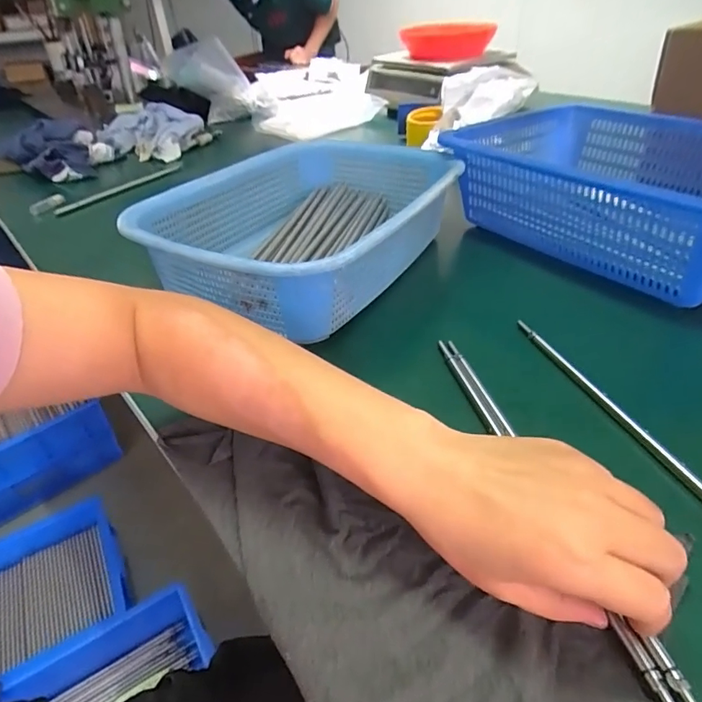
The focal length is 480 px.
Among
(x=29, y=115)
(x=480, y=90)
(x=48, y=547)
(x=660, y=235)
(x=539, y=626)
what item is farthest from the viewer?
(x=29, y=115)

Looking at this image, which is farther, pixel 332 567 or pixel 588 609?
pixel 332 567

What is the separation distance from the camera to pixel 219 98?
3.290 feet

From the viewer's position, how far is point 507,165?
49.9cm

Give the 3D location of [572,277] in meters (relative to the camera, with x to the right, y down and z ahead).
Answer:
(0.235, -0.078, 0.514)

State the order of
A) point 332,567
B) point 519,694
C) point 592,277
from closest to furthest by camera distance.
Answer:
point 519,694 → point 332,567 → point 592,277

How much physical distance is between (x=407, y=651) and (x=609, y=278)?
402 millimetres

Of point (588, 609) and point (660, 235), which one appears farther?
point (660, 235)

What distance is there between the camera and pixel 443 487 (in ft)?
0.71

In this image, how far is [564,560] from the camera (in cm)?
18.8

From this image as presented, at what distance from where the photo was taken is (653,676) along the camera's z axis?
0.678 feet

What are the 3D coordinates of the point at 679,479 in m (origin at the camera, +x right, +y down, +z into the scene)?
(0.201, 0.078, 0.296)

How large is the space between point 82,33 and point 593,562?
123.2cm

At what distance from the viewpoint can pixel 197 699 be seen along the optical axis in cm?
38.2

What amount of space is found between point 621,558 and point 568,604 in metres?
0.04

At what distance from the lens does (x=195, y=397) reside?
0.27m

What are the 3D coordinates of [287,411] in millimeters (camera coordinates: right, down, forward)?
(-32, 31, 247)

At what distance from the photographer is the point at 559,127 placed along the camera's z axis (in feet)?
2.09

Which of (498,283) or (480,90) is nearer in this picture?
(498,283)

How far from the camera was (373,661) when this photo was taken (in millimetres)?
220

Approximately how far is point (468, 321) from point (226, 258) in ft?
1.26

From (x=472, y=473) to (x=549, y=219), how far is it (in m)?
0.40

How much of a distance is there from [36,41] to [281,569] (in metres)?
2.79
